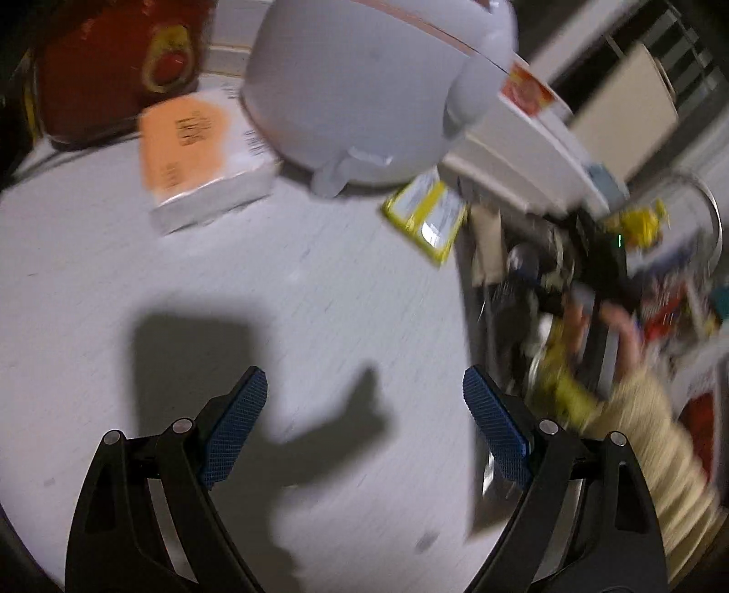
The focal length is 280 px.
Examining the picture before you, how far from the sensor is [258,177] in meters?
0.164

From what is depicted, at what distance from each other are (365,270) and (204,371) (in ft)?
0.400

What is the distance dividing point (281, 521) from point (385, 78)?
24.6 centimetres

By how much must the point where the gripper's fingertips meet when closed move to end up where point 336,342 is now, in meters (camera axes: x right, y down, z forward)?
(-0.017, -0.008, 0.031)

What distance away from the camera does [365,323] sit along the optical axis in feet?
0.575

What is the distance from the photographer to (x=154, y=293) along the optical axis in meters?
0.125

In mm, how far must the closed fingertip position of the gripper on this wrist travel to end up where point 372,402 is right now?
36

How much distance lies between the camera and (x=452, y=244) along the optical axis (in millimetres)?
249

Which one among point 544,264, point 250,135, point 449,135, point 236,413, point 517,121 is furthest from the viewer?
point 544,264

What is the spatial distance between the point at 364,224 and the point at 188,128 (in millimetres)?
148

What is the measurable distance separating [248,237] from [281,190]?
51 millimetres

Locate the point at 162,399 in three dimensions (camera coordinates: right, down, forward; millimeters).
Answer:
(-102, 51, 106)

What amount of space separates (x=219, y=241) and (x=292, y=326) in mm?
71

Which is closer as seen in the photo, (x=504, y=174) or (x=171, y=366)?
(x=171, y=366)

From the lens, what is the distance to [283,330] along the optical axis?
5.94 inches

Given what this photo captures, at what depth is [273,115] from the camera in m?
0.152

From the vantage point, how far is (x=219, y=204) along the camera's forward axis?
0.515 feet

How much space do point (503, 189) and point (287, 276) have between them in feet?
1.275

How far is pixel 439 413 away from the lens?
0.554 ft

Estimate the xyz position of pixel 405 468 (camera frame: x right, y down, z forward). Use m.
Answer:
(0.024, 0.102, 0.144)

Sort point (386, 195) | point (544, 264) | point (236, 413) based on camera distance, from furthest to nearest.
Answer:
point (544, 264) > point (386, 195) > point (236, 413)

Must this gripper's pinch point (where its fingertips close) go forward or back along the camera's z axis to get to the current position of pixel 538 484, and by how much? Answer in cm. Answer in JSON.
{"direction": "back", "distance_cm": 8.7}

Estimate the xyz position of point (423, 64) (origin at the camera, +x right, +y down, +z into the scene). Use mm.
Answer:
(32, -131, 116)

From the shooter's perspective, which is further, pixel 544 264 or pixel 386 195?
pixel 544 264

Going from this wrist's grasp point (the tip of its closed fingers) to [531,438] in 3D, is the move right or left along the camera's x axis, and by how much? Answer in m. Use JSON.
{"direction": "right", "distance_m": 0.047}

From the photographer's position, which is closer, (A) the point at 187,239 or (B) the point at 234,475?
(B) the point at 234,475

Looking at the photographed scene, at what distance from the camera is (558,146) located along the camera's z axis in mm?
335
